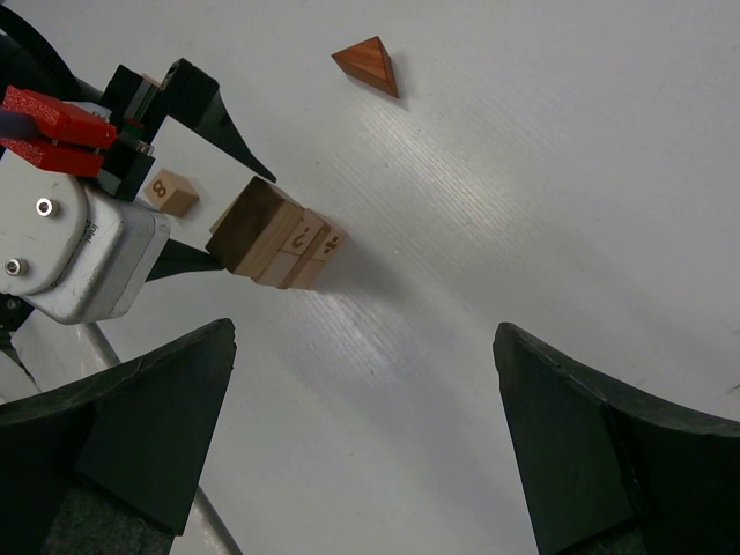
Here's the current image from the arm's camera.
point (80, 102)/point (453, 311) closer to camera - Point (80, 102)
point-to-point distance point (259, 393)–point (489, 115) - 30 cm
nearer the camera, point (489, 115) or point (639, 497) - Point (639, 497)
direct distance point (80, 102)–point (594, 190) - 31 cm
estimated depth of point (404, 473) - 35 cm
